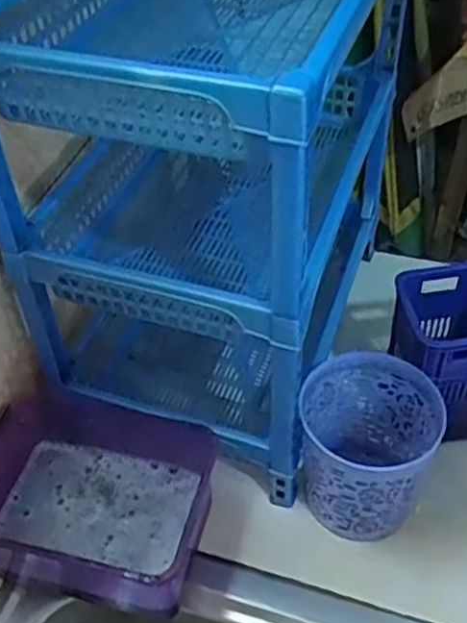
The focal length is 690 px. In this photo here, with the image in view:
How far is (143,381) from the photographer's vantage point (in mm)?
796

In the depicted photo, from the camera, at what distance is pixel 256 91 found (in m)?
0.39

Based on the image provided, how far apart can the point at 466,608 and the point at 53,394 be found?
0.44m

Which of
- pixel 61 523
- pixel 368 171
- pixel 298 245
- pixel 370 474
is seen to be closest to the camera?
pixel 298 245

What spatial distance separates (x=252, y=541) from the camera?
0.71 m

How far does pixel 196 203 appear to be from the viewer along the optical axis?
71.0 centimetres

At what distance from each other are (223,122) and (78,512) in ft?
1.36

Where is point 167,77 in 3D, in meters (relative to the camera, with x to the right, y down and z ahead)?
(-0.038, -0.137, 0.399)

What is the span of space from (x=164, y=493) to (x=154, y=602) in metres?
0.10

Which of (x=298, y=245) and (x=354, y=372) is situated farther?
(x=354, y=372)

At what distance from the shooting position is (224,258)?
0.66 meters

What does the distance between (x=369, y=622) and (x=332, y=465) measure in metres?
0.15

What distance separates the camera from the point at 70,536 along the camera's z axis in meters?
0.64

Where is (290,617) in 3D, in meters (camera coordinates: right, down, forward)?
(0.050, 0.272, 0.636)

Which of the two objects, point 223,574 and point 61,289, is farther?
point 223,574

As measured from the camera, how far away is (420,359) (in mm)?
653

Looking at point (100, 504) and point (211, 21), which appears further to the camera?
point (100, 504)

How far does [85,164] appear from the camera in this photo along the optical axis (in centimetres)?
69.7

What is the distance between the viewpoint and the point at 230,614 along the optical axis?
64.3 cm

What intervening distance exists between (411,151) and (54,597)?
1370 mm

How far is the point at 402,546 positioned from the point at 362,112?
1.517 ft

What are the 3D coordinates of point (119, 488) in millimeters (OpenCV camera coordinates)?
(-110, 171, 678)

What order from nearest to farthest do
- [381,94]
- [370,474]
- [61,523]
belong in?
[370,474]
[61,523]
[381,94]
